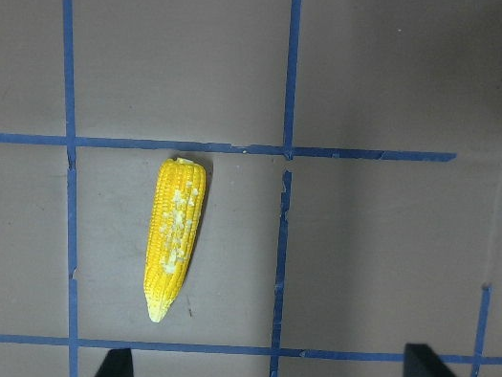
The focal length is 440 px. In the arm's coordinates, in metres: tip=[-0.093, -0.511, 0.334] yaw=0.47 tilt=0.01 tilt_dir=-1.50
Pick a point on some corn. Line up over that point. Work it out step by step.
Corn: at (173, 237)
Where the gripper would land: (244, 211)
Gap right in the image ~ -0.075 m
Gap up in the image ~ -0.019 m
Image right, in the arm's axes = (cos(yaw), sin(yaw)) = (cos(0.47), sin(0.47)) = (0.892, 0.453)
Image up, in the arm's axes = (-sin(yaw), cos(yaw)) = (-0.453, 0.892)
Move = gap right * image right + gap up * image up = -0.075 * (0.892, 0.453) + (-0.019) * (-0.453, 0.892) = (-0.058, -0.051) m
Target = tip + move = (-0.093, -0.511) + (-0.058, -0.051) = (-0.151, -0.562) m
Distance to move = sqrt((-0.058)**2 + (-0.051)**2) = 0.077 m
Lined up already (within 0.02 m)? 0.077 >= 0.02, so no
